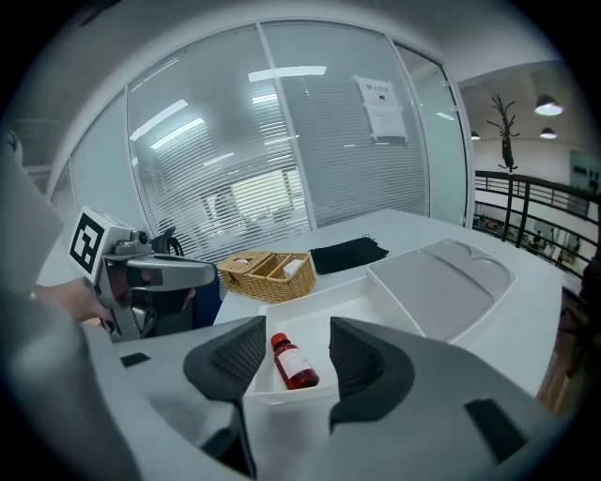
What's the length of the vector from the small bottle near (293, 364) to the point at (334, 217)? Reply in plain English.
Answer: Roughly 82.6 cm.
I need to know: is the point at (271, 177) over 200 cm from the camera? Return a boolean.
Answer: false
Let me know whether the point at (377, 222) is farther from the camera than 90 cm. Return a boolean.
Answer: false
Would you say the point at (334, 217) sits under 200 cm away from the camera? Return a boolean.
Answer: true
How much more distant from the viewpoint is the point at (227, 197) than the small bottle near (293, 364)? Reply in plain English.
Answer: Just about 58.5 cm.
